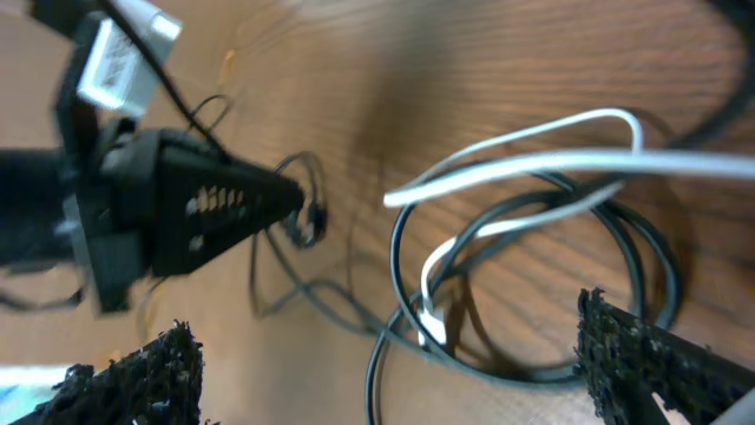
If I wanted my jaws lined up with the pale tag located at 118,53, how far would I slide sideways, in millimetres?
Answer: left 101 millimetres
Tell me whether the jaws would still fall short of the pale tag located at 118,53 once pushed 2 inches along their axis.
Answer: yes
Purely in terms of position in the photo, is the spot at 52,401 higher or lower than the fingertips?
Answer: lower
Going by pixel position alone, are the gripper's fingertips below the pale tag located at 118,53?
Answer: yes
